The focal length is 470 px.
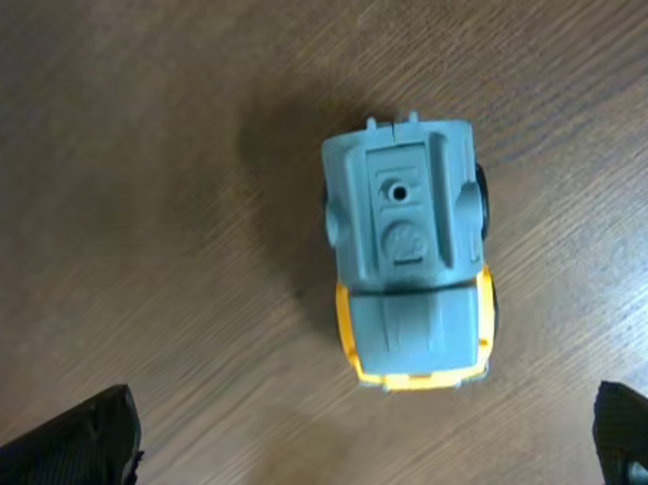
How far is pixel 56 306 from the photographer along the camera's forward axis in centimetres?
24.0

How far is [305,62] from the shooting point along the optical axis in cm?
20.3

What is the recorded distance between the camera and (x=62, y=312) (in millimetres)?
240

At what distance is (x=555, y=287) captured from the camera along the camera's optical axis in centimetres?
19.9

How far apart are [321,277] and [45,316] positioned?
142 mm

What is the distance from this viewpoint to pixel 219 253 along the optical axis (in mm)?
222

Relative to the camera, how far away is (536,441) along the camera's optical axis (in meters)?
0.209

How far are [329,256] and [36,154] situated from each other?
14.9 cm

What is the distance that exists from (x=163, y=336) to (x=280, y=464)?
0.280ft

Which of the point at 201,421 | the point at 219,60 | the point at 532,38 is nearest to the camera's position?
the point at 532,38

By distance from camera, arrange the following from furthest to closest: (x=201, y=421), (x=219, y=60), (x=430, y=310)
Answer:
1. (x=201, y=421)
2. (x=219, y=60)
3. (x=430, y=310)

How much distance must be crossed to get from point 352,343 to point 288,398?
7.9 cm

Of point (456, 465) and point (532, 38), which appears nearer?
point (532, 38)

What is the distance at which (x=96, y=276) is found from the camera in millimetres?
234

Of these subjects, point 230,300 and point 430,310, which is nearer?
point 430,310

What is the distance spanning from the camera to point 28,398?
250 millimetres

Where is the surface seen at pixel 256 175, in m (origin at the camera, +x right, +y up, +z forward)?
(-0.030, 0.030, 0.214)

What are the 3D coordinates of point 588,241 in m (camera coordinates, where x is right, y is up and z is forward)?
(0.114, 0.000, 0.194)

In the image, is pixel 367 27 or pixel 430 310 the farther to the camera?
pixel 367 27

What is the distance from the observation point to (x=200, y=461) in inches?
9.38

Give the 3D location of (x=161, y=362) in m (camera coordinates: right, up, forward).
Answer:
(-0.079, -0.059, 0.234)

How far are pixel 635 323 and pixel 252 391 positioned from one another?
0.178 metres

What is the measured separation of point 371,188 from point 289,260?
8.7cm
